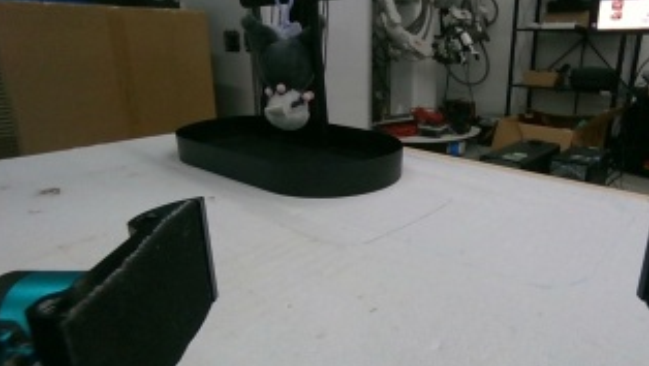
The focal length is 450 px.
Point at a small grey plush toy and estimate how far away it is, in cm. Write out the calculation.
Location: (282, 50)
Edge pixels: (277, 29), (277, 127)
Size in the image = 127 - 29 = 98 px
True size ~ 10.6 cm
Distance = focal length * true size / size in the image = 450 * 10.6 / 98 = 48.7 cm
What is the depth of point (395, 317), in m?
0.23
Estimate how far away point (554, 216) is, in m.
0.36
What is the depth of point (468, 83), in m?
3.39
